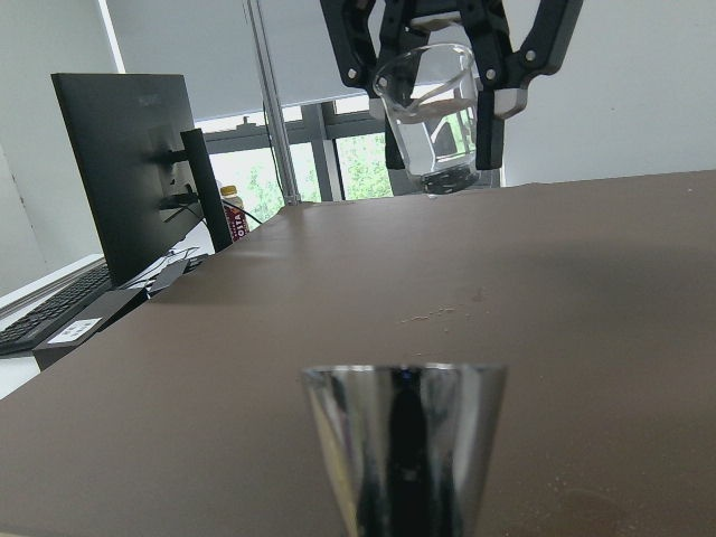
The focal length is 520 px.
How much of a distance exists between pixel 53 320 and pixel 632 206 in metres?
1.086

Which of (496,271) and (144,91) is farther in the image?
(144,91)

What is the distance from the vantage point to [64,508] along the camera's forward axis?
15.90 inches

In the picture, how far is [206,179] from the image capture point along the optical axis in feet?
3.355

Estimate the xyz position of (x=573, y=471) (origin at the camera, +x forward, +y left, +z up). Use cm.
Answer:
(36.1, -14.9, -13.9)

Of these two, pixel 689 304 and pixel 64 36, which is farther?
pixel 64 36

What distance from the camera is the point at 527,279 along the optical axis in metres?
0.679

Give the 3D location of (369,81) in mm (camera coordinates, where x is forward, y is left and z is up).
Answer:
(298, -6, 109)

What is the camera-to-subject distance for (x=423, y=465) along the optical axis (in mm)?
112

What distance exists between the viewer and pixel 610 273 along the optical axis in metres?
0.655

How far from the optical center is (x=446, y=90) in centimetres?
26.5

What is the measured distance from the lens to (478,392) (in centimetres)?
11.4

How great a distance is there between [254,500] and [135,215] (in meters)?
0.635

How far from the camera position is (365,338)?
591 millimetres

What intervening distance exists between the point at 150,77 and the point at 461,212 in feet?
2.171

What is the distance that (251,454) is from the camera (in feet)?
1.415

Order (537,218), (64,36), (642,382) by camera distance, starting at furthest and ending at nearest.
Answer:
(64,36), (537,218), (642,382)

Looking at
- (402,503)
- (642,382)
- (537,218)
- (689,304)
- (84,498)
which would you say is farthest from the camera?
(537,218)

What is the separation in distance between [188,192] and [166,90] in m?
0.214

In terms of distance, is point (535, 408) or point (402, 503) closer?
point (402, 503)

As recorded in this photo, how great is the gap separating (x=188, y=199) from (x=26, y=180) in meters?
1.369

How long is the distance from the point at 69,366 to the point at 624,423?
61.0 centimetres

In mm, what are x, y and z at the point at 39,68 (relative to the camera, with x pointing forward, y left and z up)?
(2140, 1319, 839)
